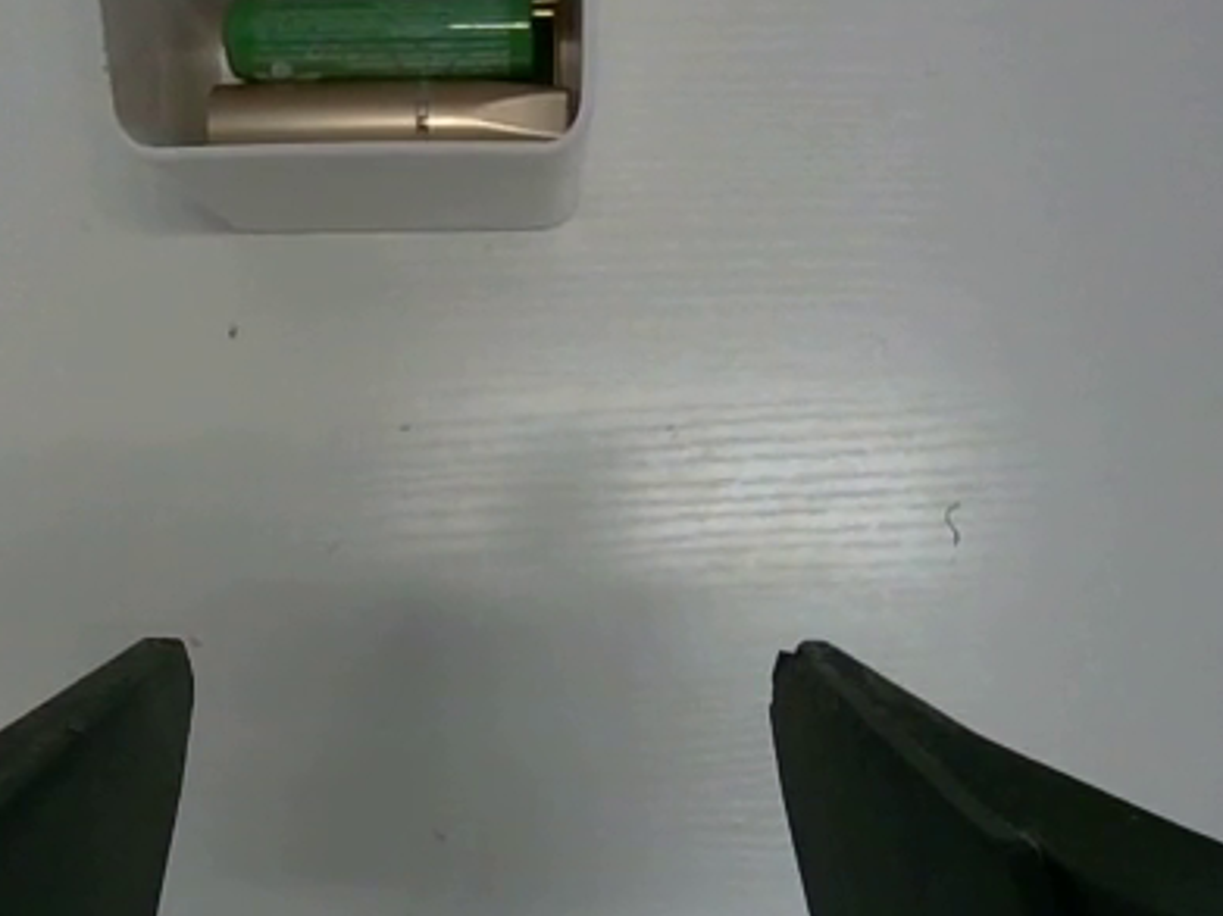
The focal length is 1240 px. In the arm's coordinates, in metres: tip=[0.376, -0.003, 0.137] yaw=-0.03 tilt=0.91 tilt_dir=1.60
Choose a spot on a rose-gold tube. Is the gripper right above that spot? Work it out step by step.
Rose-gold tube: at (389, 114)
Where the gripper would land: (529, 607)
Gap right in the picture ≈ -0.027 m
Gap up in the picture ≈ 0.109 m
Picture right, in the arm's axes = (cos(yaw), sin(yaw)) = (cos(-0.03), sin(-0.03)) = (1.000, -0.030)
Picture up, in the arm's axes = (-sin(yaw), cos(yaw)) = (0.030, 1.000)
Move = gap right × picture right + gap up × picture up = -0.027 × (1.000, -0.030) + 0.109 × (0.030, 1.000) = (-0.024, 0.110) m
Target = tip + move = (0.376, -0.003) + (-0.024, 0.110) = (0.352, 0.107) m
Distance to move = √((-0.024)² + 0.110²) = 0.113 m
Lined up (within 0.02 m)? 0.113 ≥ 0.02, so no
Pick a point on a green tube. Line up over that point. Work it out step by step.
Green tube: at (389, 29)
Where the gripper would land: (529, 607)
Gap right in the picture ≈ -0.027 m
Gap up in the picture ≈ 0.127 m
Picture right, in the arm's axes = (cos(yaw), sin(yaw)) = (cos(-0.03), sin(-0.03)) = (1.000, -0.030)
Picture up, in the arm's axes = (-sin(yaw), cos(yaw)) = (0.030, 1.000)
Move = gap right × picture right + gap up × picture up = -0.027 × (1.000, -0.030) + 0.127 × (0.030, 1.000) = (-0.023, 0.128) m
Target = tip + move = (0.376, -0.003) + (-0.023, 0.128) = (0.353, 0.125) m
Distance to move = √((-0.023)² + 0.128²) = 0.130 m
Lined up already (within 0.02 m)? 0.130 ≥ 0.02, so no
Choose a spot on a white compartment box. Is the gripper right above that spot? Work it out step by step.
White compartment box: at (342, 192)
Where the gripper would land: (529, 607)
Gap right in the picture ≈ -0.038 m
Gap up in the picture ≈ 0.093 m
Picture right, in the arm's axes = (cos(yaw), sin(yaw)) = (cos(-0.03), sin(-0.03)) = (1.000, -0.030)
Picture up, in the arm's axes = (-sin(yaw), cos(yaw)) = (0.030, 1.000)
Move = gap right × picture right + gap up × picture up = -0.038 × (1.000, -0.030) + 0.093 × (0.030, 1.000) = (-0.035, 0.094) m
Target = tip + move = (0.376, -0.003) + (-0.035, 0.094) = (0.341, 0.091) m
Distance to move = √((-0.035)² + 0.094²) = 0.100 m
Lined up (within 0.02 m)? 0.100 ≥ 0.02, so no
